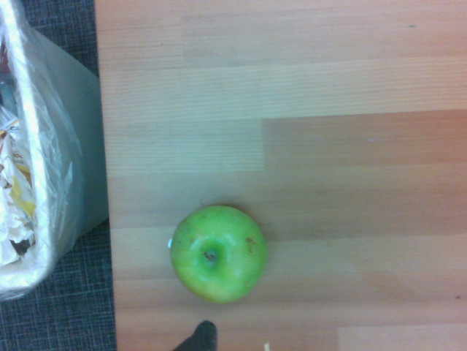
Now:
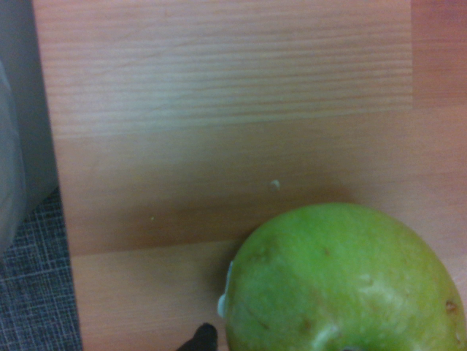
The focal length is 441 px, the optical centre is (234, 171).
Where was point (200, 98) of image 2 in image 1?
[170, 161]
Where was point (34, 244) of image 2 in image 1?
[79, 270]
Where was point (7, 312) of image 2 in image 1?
[53, 323]
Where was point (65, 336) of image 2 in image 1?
[94, 345]
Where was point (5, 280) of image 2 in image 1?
[54, 297]
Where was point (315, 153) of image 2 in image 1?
[220, 188]
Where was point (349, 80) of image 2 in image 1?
[236, 156]
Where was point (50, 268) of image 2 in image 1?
[89, 290]
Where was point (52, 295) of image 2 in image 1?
[88, 311]
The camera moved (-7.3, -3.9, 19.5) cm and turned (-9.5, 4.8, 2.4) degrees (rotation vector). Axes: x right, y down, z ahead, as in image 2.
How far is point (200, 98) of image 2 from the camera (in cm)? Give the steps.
In image 1: (170, 161)
Lens distortion: small
Corrected for the turn = (170, 161) rotated by (9.5, -4.8, -2.4) degrees = (128, 90)
Disparity in x = 128 - 200 = -72 px
Pixels from centre = 128 - 234 = -106 px
Depth = (focal length × move right - pixels from centre × move ahead) / disparity = (441 × (-7.3) - (-106) × 19.5) / (-72) = (-3219.3 - (-2067)) / (-72) = -1152.3 / (-72) = 16.0 cm
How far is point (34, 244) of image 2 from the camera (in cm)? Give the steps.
In image 1: (79, 270)
Lens distortion: small
Corrected for the turn = (79, 270) rotated by (9.5, -4.8, -2.4) degrees = (43, 204)
Disparity in y = 204 - 244 = -40 px
Pixels from centre = 204 - 171 = 33 px
Depth = (focal length × move down - pixels from centre × move ahead) / disparity = (441 × (-3.9) - 33 × 19.5) / (-40) = (-1719.9 - 643.5) / (-40) = -2363.4 / (-40) = 59.1 cm
